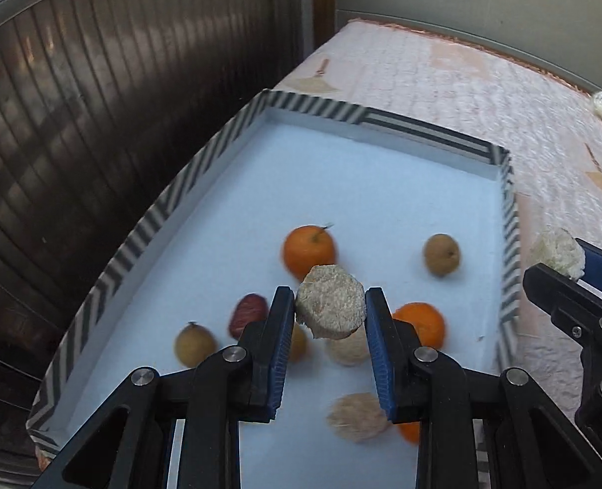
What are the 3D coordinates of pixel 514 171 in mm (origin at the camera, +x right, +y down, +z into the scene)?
(202, -68, 235)

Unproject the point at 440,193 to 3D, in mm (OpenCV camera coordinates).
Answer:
(109, -39, 220)

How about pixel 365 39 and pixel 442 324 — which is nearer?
pixel 442 324

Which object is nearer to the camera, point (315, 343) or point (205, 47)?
point (315, 343)

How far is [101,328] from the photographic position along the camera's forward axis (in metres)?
0.16

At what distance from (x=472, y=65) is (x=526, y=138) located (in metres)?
0.20

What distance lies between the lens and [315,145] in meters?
0.26

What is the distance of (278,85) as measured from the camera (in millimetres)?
331

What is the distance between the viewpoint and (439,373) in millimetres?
69

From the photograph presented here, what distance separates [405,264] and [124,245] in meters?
0.18

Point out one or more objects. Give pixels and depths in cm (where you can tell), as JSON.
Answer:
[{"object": "ribbed metal shutter", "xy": [81, 99], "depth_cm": 22.9}, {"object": "dark red fruit", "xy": [247, 314]}]

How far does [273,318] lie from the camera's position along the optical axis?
100 millimetres

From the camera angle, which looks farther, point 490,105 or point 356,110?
point 490,105

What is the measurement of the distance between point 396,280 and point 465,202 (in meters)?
0.09

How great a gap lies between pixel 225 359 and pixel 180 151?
0.41 meters

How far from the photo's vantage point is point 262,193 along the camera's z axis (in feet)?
0.75

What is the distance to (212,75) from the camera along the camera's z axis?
0.41m

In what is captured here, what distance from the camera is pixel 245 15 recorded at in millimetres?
413
